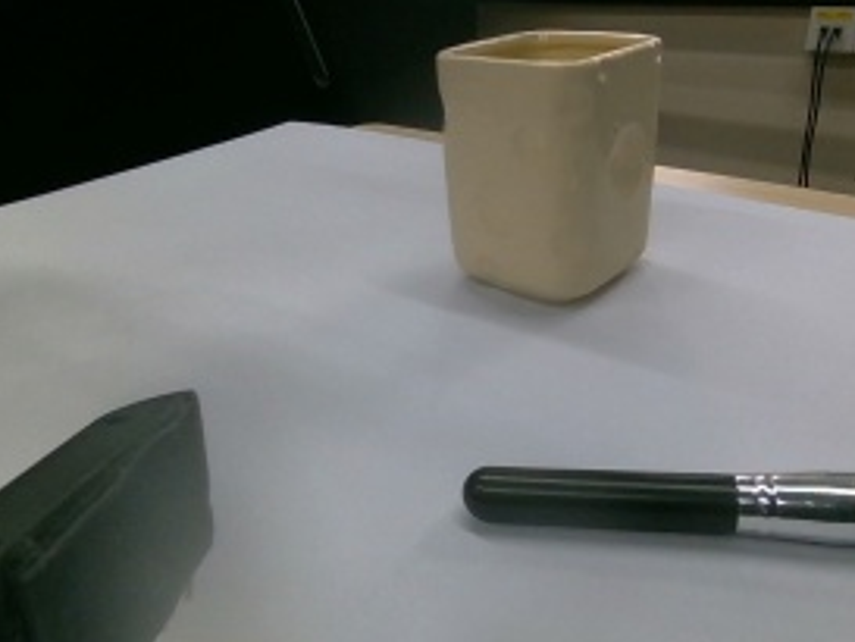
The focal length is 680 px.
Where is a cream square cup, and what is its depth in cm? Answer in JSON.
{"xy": [552, 95], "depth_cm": 26.6}
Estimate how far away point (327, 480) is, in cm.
23.1
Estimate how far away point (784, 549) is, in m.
0.194
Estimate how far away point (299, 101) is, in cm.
108.9
